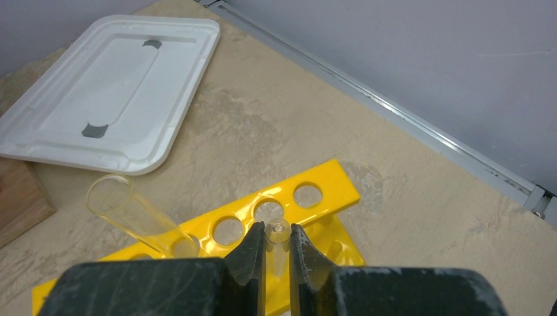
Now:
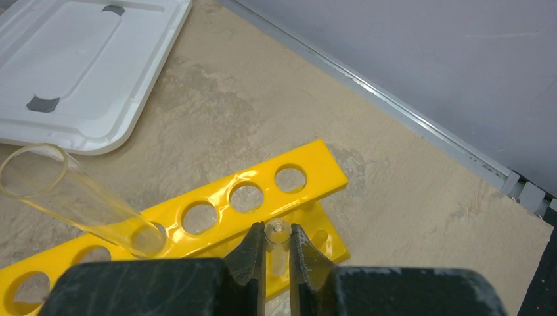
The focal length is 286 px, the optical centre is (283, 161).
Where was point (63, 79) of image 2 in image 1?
[110, 108]
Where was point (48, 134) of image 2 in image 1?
[99, 157]
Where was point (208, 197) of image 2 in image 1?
[235, 213]
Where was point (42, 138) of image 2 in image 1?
[94, 160]
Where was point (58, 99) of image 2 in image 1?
[106, 126]
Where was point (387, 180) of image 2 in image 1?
[405, 196]
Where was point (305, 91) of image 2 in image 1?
[324, 111]
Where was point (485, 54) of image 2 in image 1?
[499, 72]
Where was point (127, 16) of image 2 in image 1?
[163, 49]
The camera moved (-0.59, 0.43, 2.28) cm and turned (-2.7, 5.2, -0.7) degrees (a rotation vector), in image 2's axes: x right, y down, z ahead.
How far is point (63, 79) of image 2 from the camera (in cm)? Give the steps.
Same point in image 1: (110, 108)
Lens distortion: small
Corrected for the turn = (110, 108) rotated by (2.7, -5.2, 0.7) degrees = (71, 88)
Shift in y = 88 - 79 = 9 px, too small to triangulate
Depth ≈ 32.9 cm
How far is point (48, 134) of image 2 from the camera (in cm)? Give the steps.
Same point in image 1: (99, 157)
Lens distortion: small
Corrected for the turn = (99, 157) rotated by (2.7, -5.2, 0.7) degrees = (60, 140)
Shift in x = 60 - 48 = 12 px
Pixels from centre = 60 - 283 = -223 px
Depth = (focal length * move right - pixels from centre * move ahead) / shift = (286 * (-0.59) - (-223) * 2.28) / 12 = (-168.74 - (-508.44)) / 12 = 339.7 / 12 = 28.3 cm
